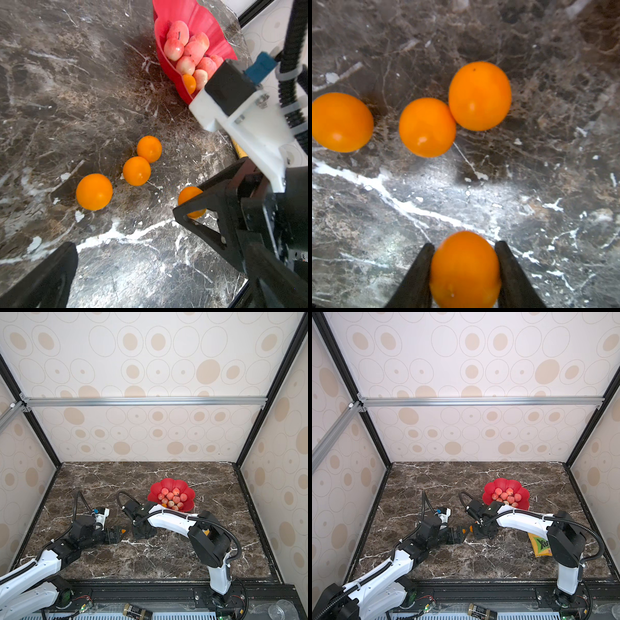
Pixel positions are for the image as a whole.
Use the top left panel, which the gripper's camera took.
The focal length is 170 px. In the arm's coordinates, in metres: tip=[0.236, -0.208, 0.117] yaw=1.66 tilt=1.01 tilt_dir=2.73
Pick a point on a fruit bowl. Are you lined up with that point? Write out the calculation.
Fruit bowl: at (196, 15)
Spot straight below the gripper: (95, 239)
Gap right in the image ≈ 0.142 m
Gap up in the image ≈ 0.393 m
Image right, in the arm's axes = (cos(yaw), sin(yaw)) = (cos(1.66), sin(1.66)) = (-0.089, 0.996)
Image up, in the arm's axes = (-sin(yaw), cos(yaw)) = (-0.996, -0.089)
Move = gap right × image right + gap up × image up = 0.142 × (-0.089, 0.996) + 0.393 × (-0.996, -0.089) = (-0.404, 0.106) m
Target = tip + move = (0.236, -0.208) + (-0.404, 0.106) = (-0.168, -0.102) m
Distance to move = √((-0.404)² + 0.106²) = 0.418 m
Lined up (within 0.02 m)? 0.418 ≥ 0.02, so no
